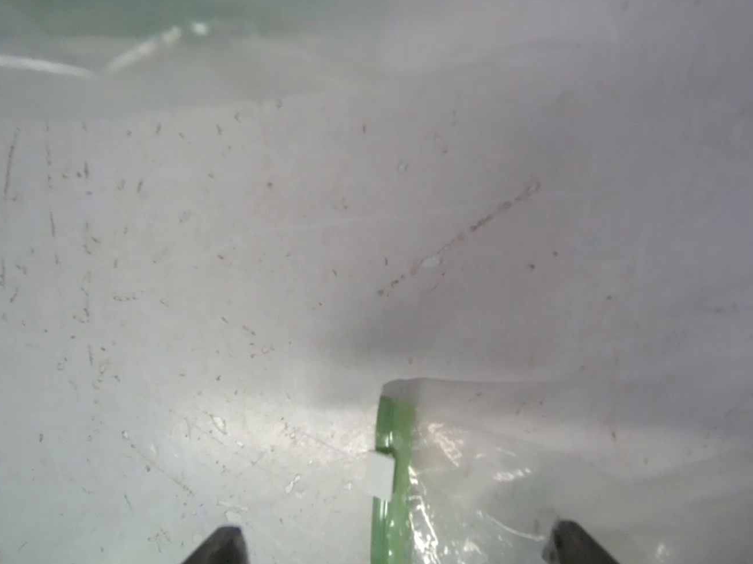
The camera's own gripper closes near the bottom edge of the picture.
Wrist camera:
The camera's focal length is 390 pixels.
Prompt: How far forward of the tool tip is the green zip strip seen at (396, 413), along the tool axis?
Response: 4.1 cm

